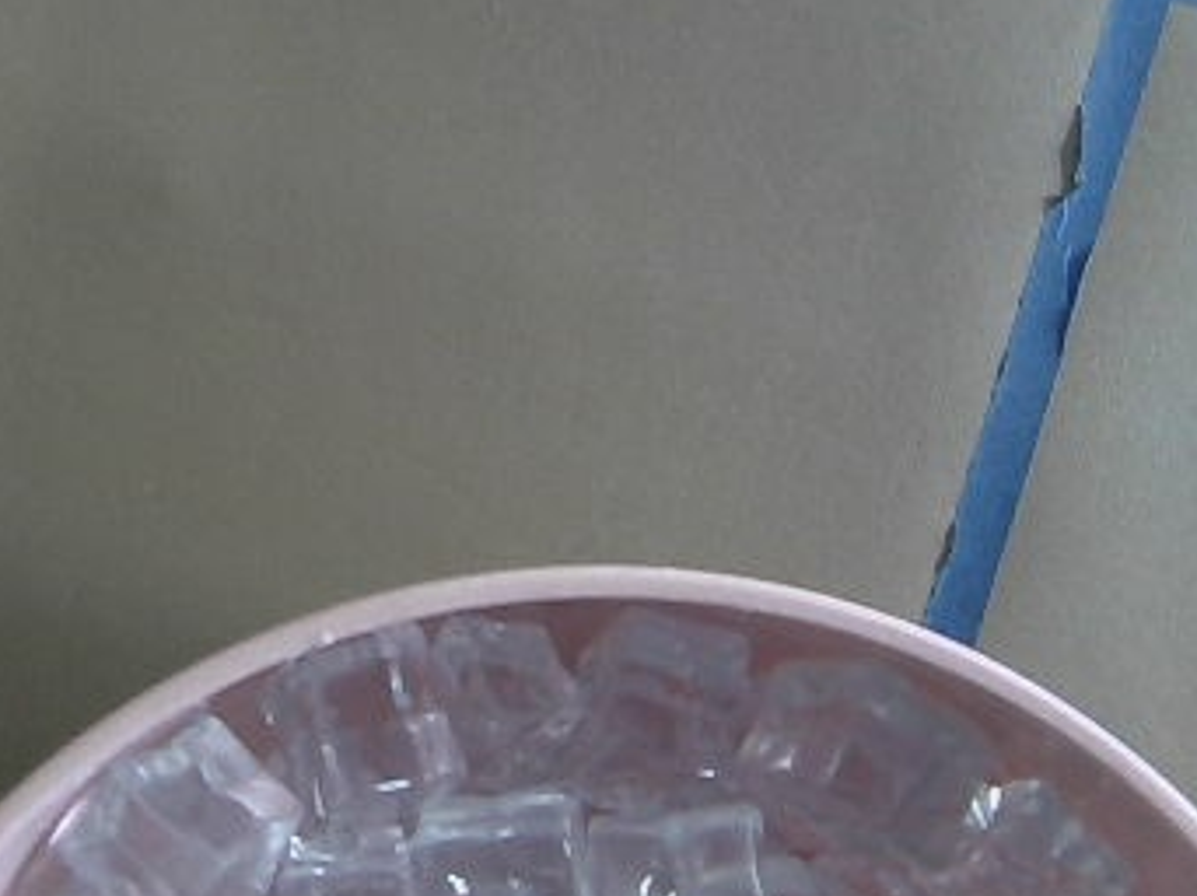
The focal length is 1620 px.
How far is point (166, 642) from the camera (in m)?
0.29
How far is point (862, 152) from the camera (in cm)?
28.9
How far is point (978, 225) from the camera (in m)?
0.29
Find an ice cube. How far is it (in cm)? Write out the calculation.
Location: (495, 859)
Endpoints: (413, 888), (577, 874)
Apparent size = sqrt((577 - 413)**2 + (888 - 874)**2) = 165 px
True size ~ 2.3 cm
Distance = focal length * true size / apparent size = 1620 * 2.3 / 165 = 22.6 cm
